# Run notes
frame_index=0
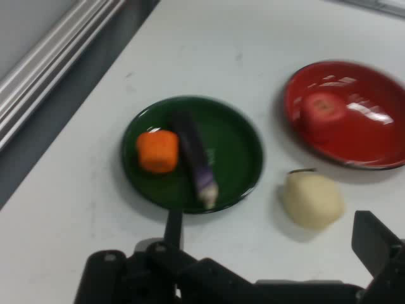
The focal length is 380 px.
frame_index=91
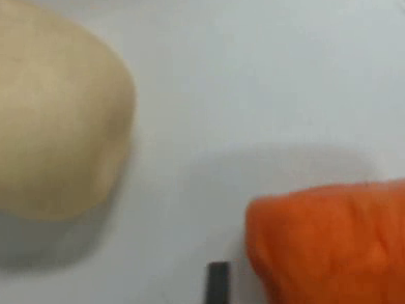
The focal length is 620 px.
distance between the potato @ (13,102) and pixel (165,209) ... 76 millimetres.
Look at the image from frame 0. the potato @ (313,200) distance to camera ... 517 millimetres.
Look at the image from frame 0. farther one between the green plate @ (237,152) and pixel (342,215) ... The green plate @ (237,152).
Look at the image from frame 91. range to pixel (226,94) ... 248 millimetres.
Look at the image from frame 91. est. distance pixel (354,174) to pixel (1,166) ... 127 millimetres.
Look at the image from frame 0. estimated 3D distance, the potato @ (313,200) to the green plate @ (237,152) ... 146 millimetres.
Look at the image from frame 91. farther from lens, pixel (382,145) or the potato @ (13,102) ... Pixel (382,145).
